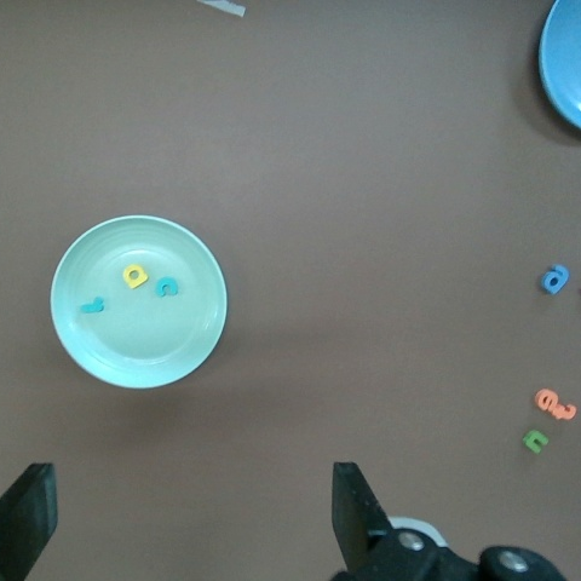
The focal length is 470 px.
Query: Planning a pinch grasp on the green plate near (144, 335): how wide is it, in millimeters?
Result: 197 mm
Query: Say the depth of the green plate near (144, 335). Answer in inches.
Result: 22.0 in
